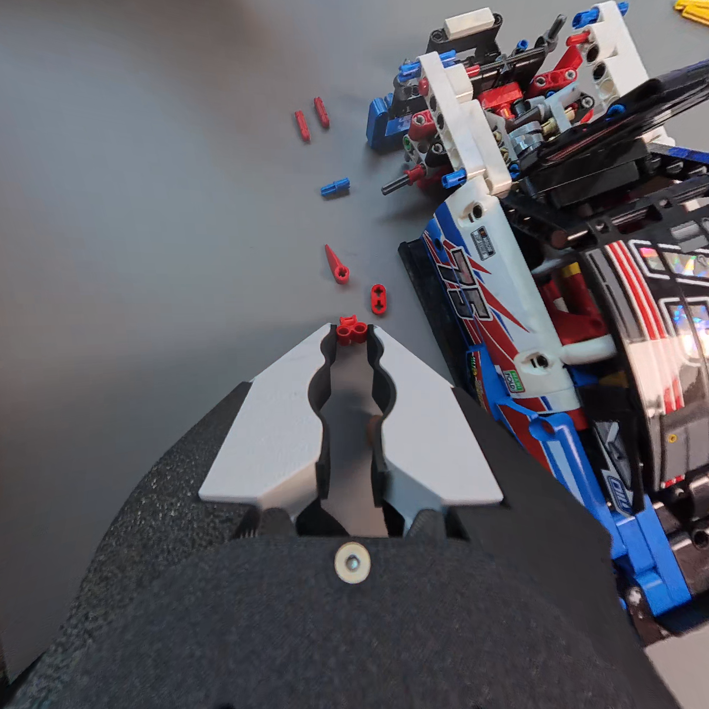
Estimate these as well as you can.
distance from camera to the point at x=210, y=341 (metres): 0.15
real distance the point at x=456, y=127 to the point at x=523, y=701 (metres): 0.16
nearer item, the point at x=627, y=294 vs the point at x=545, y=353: point at x=627, y=294
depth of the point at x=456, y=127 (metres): 0.12
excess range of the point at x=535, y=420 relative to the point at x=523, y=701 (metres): 0.08
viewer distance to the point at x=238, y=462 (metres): 0.07
